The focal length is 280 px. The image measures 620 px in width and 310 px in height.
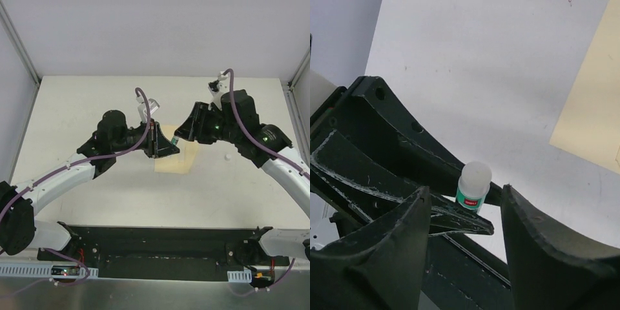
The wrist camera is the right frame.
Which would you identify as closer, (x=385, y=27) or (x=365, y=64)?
(x=385, y=27)

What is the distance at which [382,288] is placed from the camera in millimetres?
61

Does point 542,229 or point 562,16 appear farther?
point 562,16

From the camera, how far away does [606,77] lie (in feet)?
1.214

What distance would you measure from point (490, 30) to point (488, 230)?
0.406 m

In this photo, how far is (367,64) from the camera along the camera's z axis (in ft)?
2.387

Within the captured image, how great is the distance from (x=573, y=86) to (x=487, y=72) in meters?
0.157

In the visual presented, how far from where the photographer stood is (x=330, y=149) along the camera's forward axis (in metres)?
0.153

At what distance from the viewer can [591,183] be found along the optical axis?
0.378 m

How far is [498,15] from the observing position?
1.582 feet

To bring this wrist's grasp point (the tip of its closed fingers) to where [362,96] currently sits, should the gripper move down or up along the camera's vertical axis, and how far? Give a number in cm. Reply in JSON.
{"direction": "up", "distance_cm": 5.5}

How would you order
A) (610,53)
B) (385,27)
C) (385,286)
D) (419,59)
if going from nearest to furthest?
(385,286), (610,53), (419,59), (385,27)

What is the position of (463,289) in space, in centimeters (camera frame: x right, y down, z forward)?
(-0.3, 24.4, 50.4)

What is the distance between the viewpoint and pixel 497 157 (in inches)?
18.60

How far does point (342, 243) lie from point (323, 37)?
29.47 inches

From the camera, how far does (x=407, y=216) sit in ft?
0.319

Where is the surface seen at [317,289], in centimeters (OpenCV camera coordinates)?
(-2.2, 2.0, 4.2)

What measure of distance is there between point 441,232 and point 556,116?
0.926 ft

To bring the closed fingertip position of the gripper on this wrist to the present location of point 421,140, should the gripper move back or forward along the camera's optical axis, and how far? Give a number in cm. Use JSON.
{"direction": "forward", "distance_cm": 4.4}

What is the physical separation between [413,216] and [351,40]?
755 millimetres

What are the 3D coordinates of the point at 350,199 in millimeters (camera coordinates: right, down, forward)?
(-73, 28, 176)

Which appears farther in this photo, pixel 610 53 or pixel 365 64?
pixel 365 64

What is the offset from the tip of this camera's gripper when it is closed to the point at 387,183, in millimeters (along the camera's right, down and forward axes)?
(-48, -2, 22)

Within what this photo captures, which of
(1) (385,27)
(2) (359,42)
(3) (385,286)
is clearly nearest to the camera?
(3) (385,286)

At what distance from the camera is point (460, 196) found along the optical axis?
178 millimetres

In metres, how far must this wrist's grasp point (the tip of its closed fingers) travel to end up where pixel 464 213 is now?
0.040

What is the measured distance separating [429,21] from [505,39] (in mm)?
201
